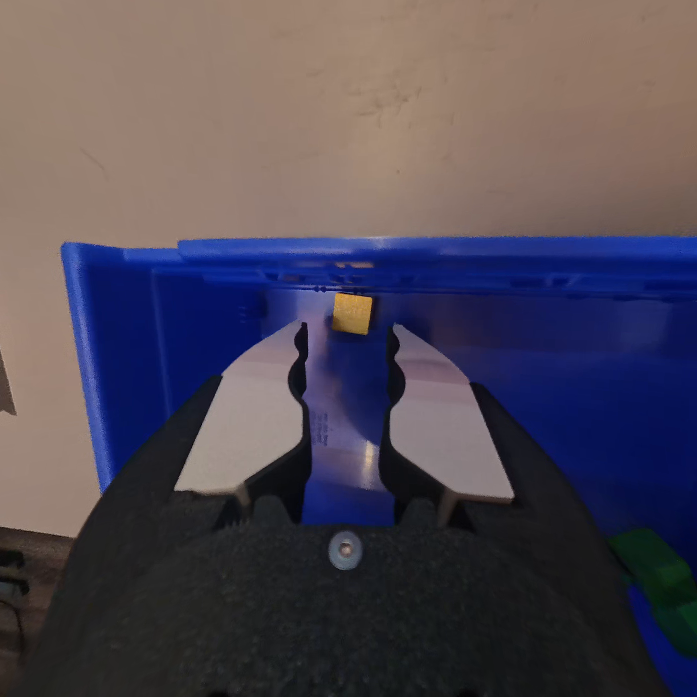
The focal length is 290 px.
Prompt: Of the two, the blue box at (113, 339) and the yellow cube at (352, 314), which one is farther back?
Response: The yellow cube.

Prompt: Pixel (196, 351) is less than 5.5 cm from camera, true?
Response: Nope.

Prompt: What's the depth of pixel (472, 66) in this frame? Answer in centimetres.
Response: 14.3 cm.

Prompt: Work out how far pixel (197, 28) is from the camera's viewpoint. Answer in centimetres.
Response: 15.5 cm.

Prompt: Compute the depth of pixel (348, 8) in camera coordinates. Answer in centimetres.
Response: 14.5 cm.

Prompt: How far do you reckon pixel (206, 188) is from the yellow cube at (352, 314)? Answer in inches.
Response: 4.6 in.

